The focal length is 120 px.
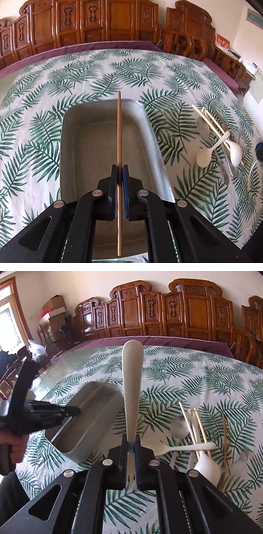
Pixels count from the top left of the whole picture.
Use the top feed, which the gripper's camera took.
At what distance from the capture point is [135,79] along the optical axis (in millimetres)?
326

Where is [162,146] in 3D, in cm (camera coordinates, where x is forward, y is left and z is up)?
(21.7, -5.6, -2.5)

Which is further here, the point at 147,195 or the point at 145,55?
the point at 145,55

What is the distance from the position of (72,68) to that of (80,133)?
268mm

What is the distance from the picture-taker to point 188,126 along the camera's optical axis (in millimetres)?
255

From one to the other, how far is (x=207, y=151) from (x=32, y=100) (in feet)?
1.408

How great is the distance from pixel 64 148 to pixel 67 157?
0.016 m

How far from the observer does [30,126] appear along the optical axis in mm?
200

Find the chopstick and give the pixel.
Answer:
(119,129)

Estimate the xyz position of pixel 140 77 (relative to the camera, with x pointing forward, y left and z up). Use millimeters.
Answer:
(336, -28, 156)

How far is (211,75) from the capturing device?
48.1 cm

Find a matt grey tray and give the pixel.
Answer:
(143, 134)

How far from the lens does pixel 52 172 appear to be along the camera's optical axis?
0.161 m

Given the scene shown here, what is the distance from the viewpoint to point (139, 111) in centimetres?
19.7

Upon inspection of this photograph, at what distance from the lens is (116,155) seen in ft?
0.634

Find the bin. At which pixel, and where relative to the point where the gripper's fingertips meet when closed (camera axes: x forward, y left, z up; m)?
(152, 141), offset (0.038, -0.040, 0.027)

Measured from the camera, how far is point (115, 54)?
0.422 metres

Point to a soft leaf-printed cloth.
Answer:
(99, 77)

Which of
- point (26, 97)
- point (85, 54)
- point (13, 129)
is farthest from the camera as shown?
point (85, 54)

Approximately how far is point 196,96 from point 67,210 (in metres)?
0.394

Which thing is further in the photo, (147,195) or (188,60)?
(188,60)
